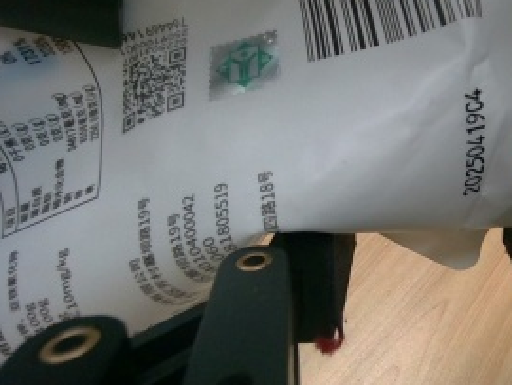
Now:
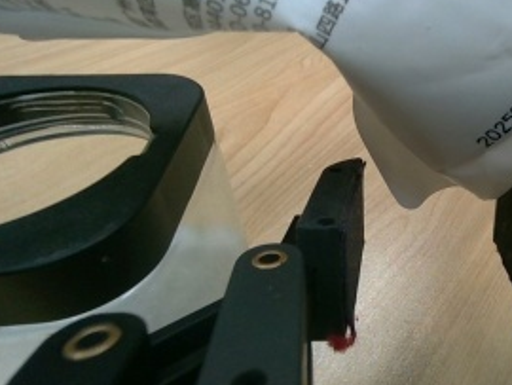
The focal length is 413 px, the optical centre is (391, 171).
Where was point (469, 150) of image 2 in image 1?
moved
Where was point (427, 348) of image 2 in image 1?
out of view
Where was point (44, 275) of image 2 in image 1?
out of view
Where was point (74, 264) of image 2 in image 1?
out of view
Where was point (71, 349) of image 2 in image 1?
on the gripper
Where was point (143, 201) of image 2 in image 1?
out of view
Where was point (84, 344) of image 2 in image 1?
on the gripper
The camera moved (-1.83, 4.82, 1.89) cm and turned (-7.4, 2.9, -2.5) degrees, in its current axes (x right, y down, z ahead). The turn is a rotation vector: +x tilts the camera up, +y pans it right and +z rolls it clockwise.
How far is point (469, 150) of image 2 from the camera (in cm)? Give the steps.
Match in image 1: it moved, so can't triangulate
Depth ≈ 7.3 cm
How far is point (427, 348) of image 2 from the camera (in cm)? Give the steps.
Match in image 1: out of view, so can't triangulate
Depth ≈ 14.2 cm
